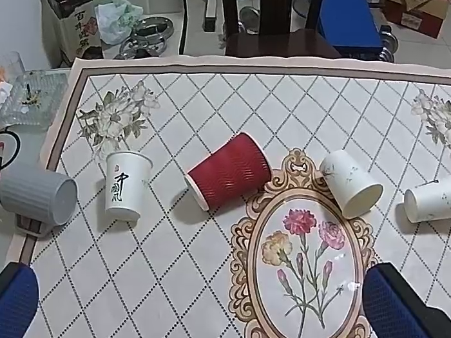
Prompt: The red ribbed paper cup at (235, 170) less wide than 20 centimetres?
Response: Yes.

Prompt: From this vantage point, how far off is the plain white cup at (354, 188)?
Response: Maybe 52.1 centimetres.

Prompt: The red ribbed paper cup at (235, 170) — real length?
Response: Probably 11.2 centimetres.

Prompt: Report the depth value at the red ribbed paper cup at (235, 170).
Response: Maybe 55.0 centimetres.

